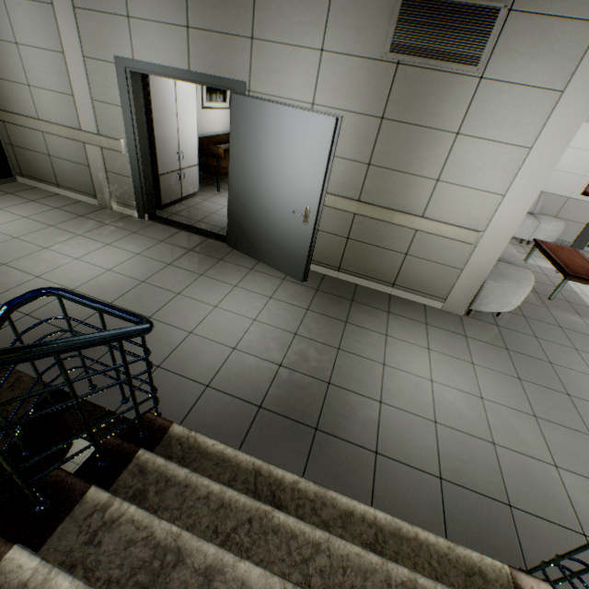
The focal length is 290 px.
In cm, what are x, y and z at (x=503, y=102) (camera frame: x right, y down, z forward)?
(207, -190, 292)

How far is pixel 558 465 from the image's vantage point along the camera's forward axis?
2.50 metres

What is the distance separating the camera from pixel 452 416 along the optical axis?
274cm

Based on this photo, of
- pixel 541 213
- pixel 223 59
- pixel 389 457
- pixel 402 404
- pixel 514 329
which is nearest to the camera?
pixel 389 457

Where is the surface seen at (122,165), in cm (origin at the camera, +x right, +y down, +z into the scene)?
(-270, -204, 464)

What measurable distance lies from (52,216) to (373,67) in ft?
16.4

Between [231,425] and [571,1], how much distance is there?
449cm

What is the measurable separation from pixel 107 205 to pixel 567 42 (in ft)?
20.5

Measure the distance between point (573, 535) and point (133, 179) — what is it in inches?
248

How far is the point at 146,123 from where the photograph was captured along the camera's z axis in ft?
15.2

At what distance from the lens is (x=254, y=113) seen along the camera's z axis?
3.47m

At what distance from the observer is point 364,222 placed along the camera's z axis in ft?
12.9

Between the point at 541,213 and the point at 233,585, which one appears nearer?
the point at 233,585

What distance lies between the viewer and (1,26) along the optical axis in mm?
4078

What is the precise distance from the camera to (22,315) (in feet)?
9.52

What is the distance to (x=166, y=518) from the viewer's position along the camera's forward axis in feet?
4.95

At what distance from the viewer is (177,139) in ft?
17.1

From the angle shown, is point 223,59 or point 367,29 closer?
point 367,29

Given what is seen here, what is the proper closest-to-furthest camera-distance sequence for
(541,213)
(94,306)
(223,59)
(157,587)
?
(157,587) < (94,306) < (223,59) < (541,213)

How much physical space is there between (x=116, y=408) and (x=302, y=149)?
310 cm

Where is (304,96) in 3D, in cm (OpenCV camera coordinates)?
(11, -230, 341)

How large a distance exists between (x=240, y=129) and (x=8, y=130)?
4.40m

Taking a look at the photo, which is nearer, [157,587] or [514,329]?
[157,587]
